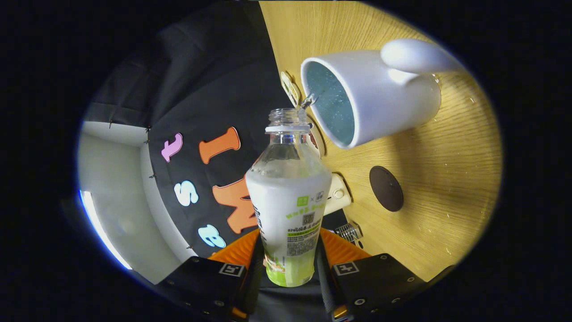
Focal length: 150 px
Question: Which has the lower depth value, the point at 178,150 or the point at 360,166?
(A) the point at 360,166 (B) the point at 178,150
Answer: A

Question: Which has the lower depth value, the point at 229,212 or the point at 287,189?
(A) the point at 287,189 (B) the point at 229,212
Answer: A

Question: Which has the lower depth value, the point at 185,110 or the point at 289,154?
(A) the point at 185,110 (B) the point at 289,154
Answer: B

